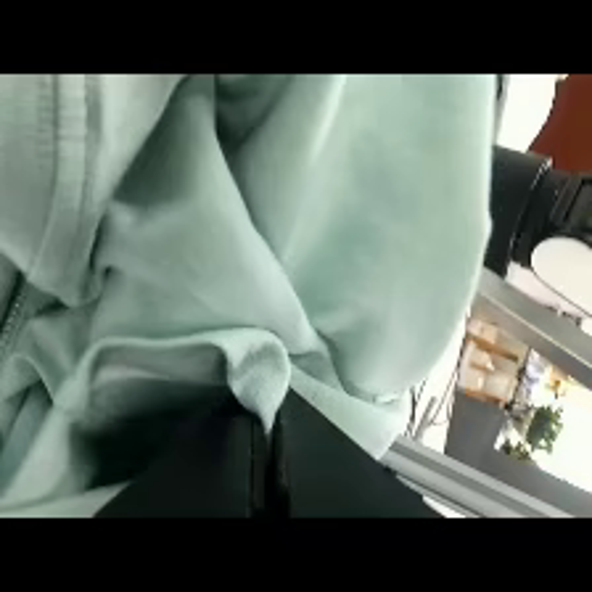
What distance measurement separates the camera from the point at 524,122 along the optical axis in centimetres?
60.7

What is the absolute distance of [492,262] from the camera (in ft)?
1.647

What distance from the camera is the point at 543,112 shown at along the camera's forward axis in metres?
0.663

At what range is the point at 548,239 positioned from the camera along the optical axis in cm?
46.8

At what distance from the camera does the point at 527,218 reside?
1.600ft

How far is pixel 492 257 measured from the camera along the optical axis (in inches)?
19.71

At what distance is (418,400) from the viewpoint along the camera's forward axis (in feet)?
2.817

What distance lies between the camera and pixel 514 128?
0.588 metres

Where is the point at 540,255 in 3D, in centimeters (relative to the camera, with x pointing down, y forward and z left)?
(-3.9, 47.7, -19.9)

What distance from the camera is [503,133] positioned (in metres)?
0.569
